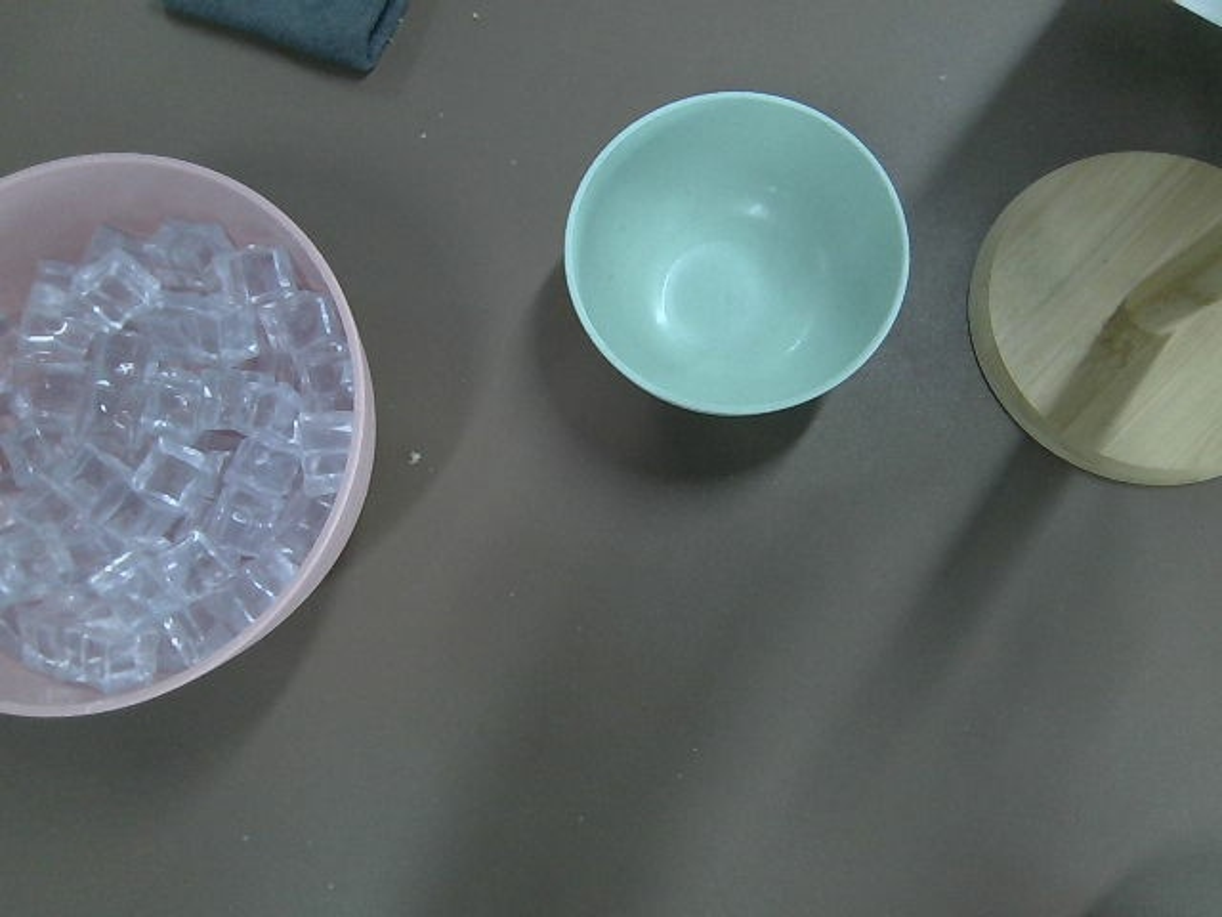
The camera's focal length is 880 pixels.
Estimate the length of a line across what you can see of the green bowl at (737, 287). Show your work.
True size ≈ 13.5 cm
Edges: (564, 254), (909, 254)
Size in pixels = 909 − 564 = 345 px
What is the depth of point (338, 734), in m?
0.373
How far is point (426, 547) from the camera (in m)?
0.387
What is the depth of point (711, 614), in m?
0.376
